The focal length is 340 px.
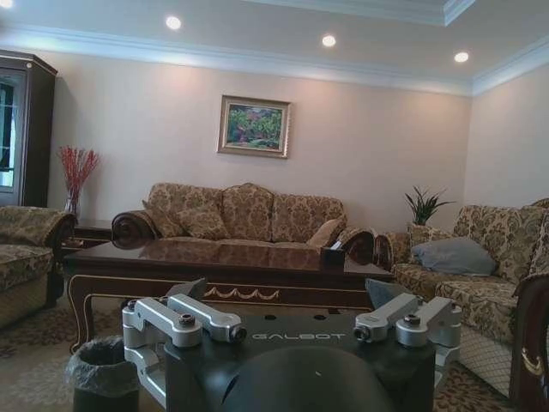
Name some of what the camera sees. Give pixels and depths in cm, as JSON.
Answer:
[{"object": "bin", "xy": [104, 373], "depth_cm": 112.1}]

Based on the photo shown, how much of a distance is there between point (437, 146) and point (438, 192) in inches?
22.16

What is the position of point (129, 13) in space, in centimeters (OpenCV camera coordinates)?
(-137.8, -189.0, 323.1)

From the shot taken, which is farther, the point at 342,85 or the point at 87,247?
the point at 342,85

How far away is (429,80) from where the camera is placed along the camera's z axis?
13.234 ft

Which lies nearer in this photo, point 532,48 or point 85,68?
point 532,48

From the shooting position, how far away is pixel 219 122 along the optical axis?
383.9 cm

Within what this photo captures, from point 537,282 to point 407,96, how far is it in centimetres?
314.5

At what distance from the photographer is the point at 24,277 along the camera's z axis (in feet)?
6.259

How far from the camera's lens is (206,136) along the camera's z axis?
3.833 meters

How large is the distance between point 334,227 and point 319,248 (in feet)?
0.830

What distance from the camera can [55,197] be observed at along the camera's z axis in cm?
370.2

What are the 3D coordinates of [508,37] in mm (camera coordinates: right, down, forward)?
(2180, -1573, 3074)

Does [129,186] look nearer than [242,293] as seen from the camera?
No

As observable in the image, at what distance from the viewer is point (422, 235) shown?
2.657 meters

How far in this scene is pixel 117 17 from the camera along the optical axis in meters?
3.319

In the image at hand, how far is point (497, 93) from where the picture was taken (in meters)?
3.700

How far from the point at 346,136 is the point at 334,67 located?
0.812 metres
